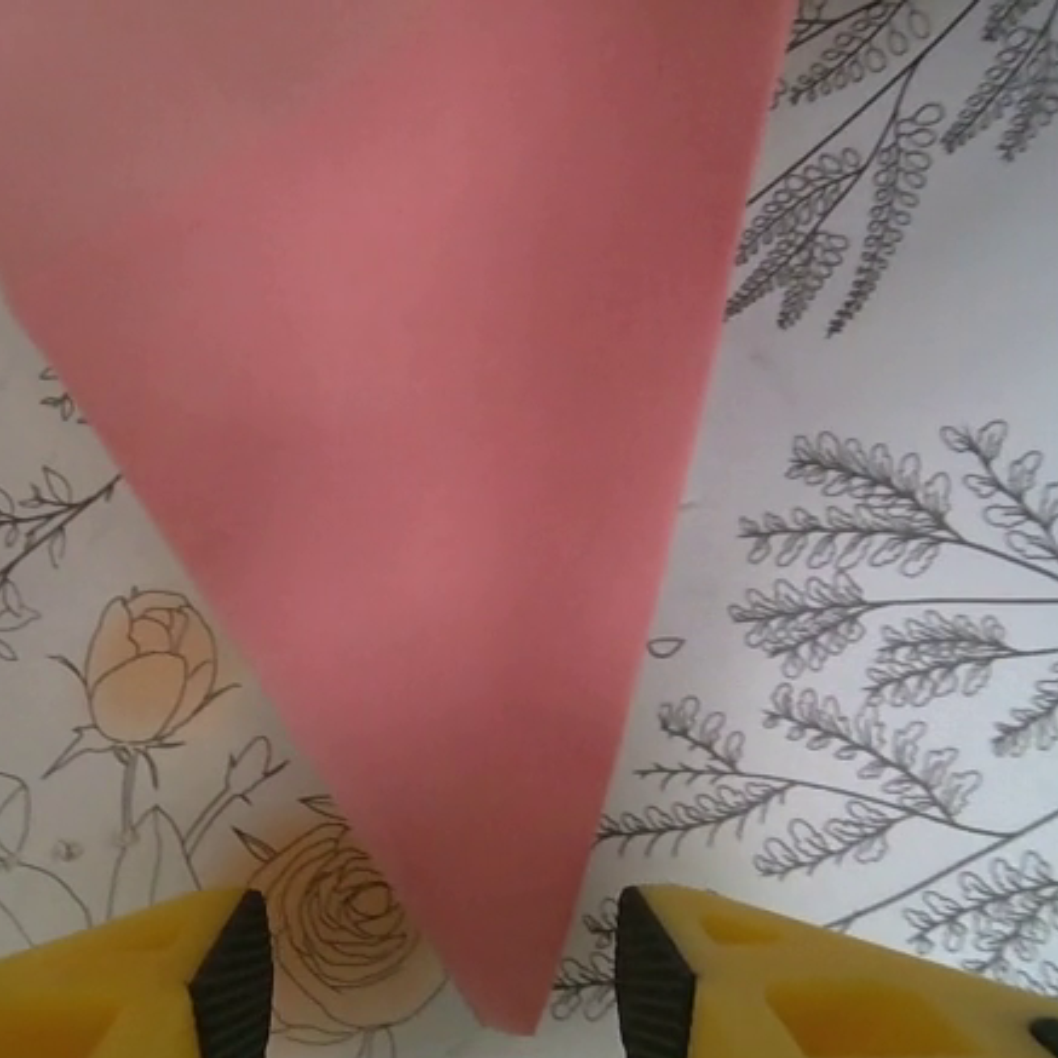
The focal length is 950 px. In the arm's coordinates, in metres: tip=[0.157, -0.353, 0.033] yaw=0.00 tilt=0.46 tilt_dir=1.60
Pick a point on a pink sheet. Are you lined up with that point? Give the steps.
Pink sheet: pixel (371, 267)
Where the gripper would land: (443, 868)
Offset right in the picture ≈ -0.008 m
Offset up in the picture ≈ 0.072 m
Picture right, in the arm's axes = (cos(yaw), sin(yaw)) = (cos(0.00), sin(0.00)) = (1.000, 0.000)
Picture up, in the arm's axes = (-sin(yaw), cos(yaw)) = (0.000, 1.000)
Move = offset right × picture right + offset up × picture up = -0.008 × (1.000, 0.000) + 0.072 × (0.000, 1.000) = (-0.008, 0.072) m
New position = tip + move = (0.157, -0.353) + (-0.008, 0.072) = (0.149, -0.281) m
Distance to move = √((-0.008)² + 0.072²) = 0.072 m
Lined up (within 0.02 m)? 0.072 ≥ 0.02, so no
